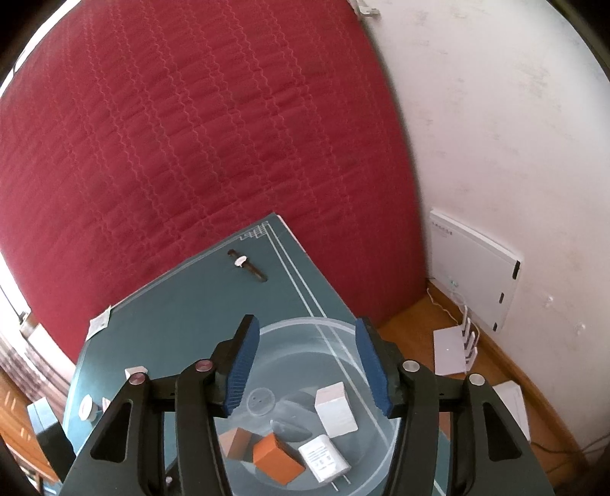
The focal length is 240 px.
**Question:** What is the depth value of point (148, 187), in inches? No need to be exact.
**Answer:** ~20 in

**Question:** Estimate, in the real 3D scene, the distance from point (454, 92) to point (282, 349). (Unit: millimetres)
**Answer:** ~671 mm

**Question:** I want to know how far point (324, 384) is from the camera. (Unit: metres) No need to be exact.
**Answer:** ~0.23 m

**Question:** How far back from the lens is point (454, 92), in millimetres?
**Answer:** ~386 mm

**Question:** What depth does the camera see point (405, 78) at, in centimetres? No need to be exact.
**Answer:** ~51 cm

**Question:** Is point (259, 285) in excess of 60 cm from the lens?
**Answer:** no

